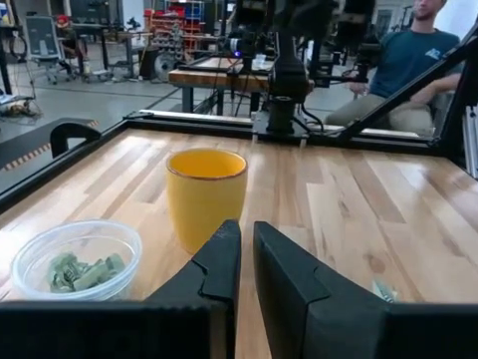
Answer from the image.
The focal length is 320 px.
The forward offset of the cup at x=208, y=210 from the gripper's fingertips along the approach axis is 20 cm.
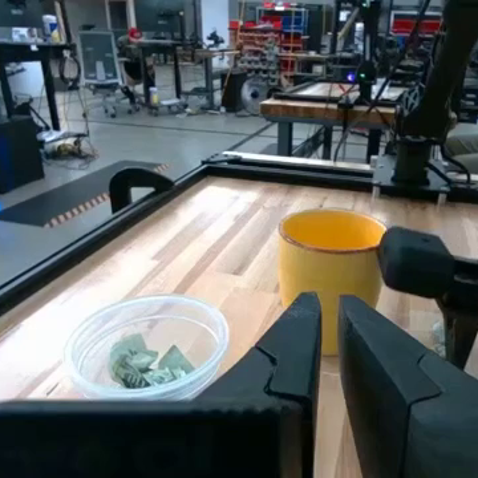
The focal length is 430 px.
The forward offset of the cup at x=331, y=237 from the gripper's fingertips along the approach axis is 25 cm.
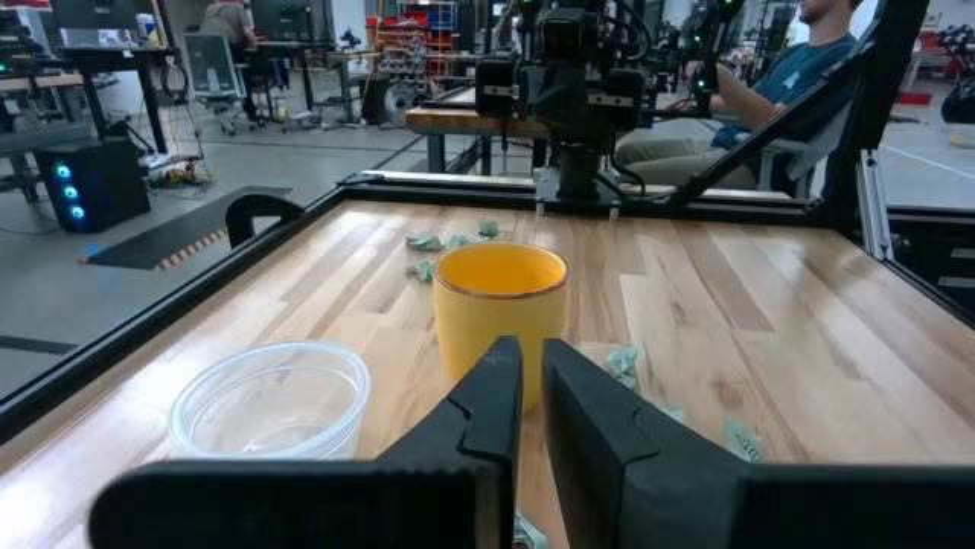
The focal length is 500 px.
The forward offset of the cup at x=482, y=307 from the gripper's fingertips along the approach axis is 16 cm.
